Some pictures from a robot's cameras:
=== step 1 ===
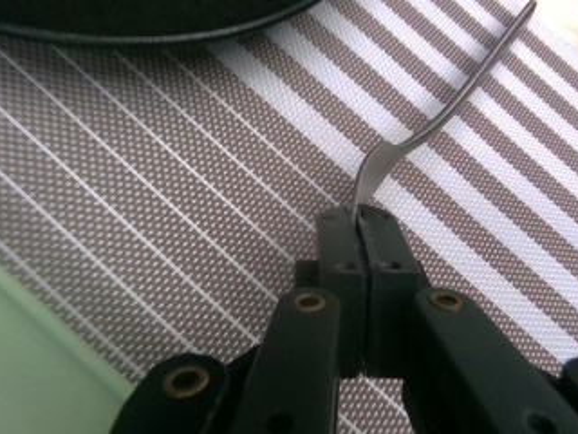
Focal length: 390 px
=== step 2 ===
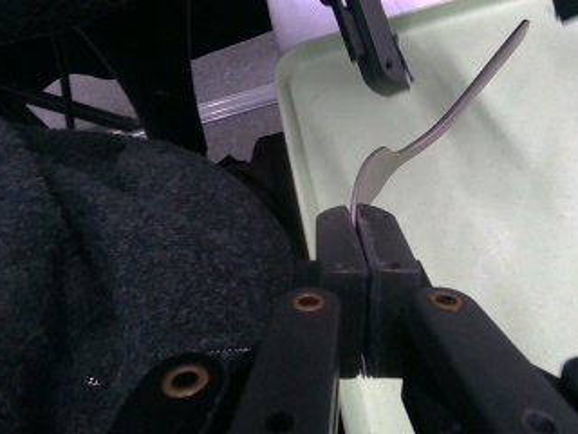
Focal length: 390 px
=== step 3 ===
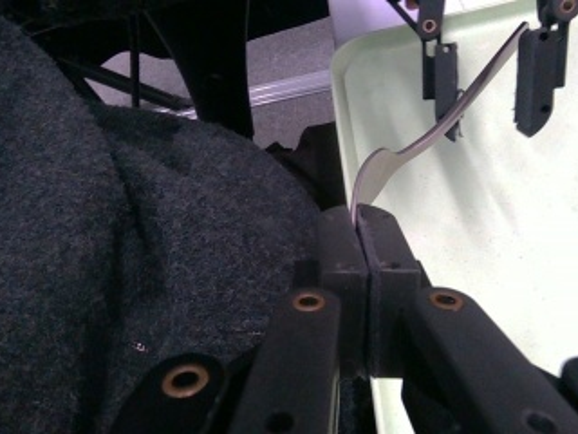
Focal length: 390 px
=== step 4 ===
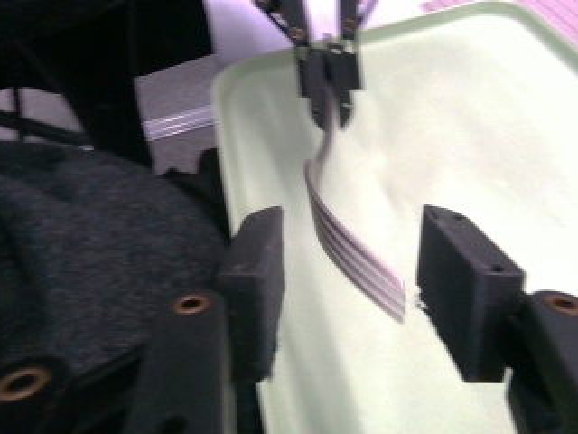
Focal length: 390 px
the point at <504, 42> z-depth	30.1 cm
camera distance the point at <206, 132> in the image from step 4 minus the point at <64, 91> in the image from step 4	94.0 cm
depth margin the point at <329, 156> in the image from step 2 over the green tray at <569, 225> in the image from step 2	6.4 cm
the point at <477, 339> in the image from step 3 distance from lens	6.1 cm
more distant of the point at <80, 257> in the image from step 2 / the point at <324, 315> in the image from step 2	the point at <80, 257> in the image from step 2
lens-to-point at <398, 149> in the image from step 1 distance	14.1 cm
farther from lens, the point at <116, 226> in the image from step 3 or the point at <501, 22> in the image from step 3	the point at <501, 22> in the image from step 3
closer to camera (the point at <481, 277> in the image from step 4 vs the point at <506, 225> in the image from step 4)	the point at <481, 277> in the image from step 4
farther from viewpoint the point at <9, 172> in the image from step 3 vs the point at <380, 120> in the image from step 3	the point at <380, 120> in the image from step 3
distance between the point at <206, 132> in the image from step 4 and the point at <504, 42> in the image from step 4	114.6 cm
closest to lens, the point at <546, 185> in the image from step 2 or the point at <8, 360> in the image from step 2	the point at <8, 360> in the image from step 2
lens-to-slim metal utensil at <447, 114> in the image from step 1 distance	15.3 cm
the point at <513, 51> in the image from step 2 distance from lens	25.4 cm
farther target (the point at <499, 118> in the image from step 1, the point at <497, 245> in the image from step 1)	the point at <499, 118> in the image from step 1
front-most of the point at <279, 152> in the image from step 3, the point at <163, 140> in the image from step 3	the point at <163, 140> in the image from step 3
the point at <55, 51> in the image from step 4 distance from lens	37.1 cm
